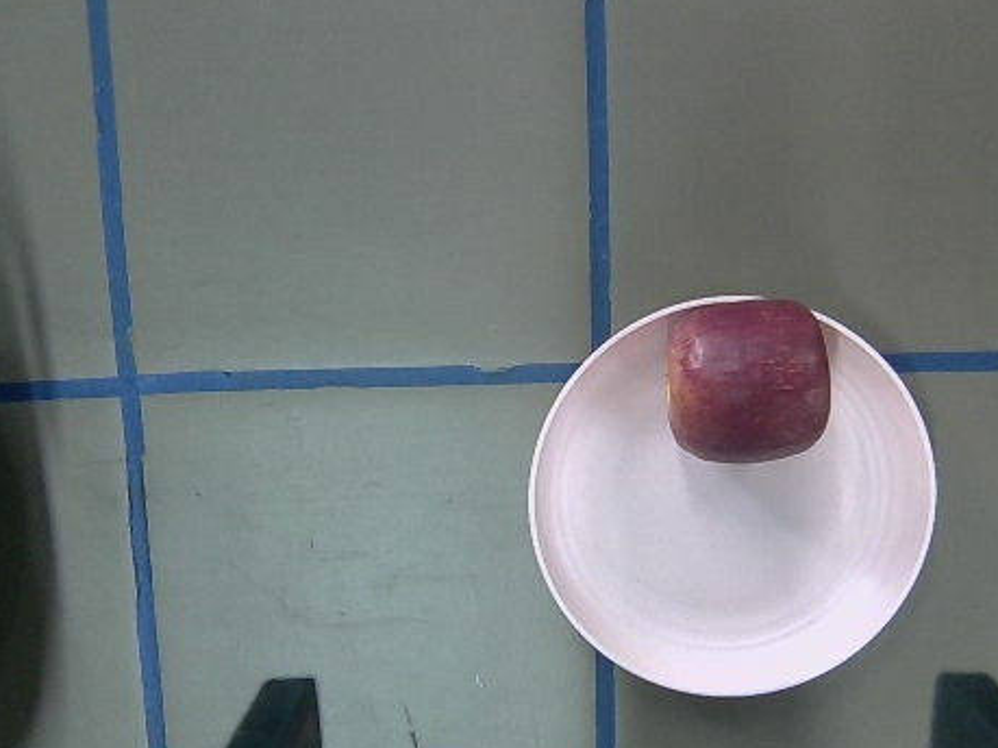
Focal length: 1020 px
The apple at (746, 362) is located 0.297 metres from the end effector's fingertips.
